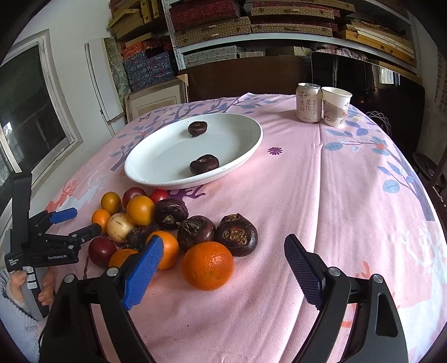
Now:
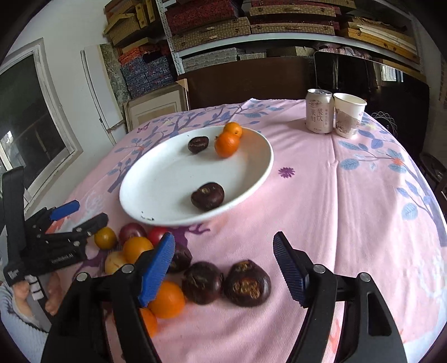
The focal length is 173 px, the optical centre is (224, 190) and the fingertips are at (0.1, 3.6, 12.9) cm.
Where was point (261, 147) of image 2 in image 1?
[253, 128]
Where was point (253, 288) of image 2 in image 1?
[241, 235]
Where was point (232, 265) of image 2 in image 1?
[222, 218]
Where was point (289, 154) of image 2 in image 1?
[279, 137]
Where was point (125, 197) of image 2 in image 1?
[129, 168]
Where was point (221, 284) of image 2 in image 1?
[213, 232]
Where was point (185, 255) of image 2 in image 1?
[182, 209]
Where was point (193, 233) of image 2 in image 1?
[190, 197]
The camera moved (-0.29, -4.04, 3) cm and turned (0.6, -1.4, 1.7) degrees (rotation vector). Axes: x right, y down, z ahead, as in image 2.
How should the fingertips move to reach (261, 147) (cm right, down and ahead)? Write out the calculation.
Same point in image 1: (253, 128)
Lens distortion: too large to triangulate
Estimated depth ~ 26.6 cm
Right of the camera ~ 5.9 cm
Down from the camera ~ -6.9 cm
From the fingertips = (right, down, depth) - fingertips = (5.9, -6.9, 26.6) - (0.1, 3.6, 12.9) = (5.8, -10.5, 13.7) cm
Between the fingers? no
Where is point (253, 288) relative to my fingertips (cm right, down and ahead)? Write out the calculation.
Same point in image 1: (241, 235)
Lens distortion: too large to triangulate
Estimated depth ~ 12.9 cm
Right of the camera ~ 2.5 cm
Down from the camera ~ 8.4 cm
From the fingertips = (right, down, depth) - fingertips = (2.5, 8.4, 12.9) - (0.1, 3.6, 12.9) = (2.4, 4.8, 0.0) cm
Between the fingers? no
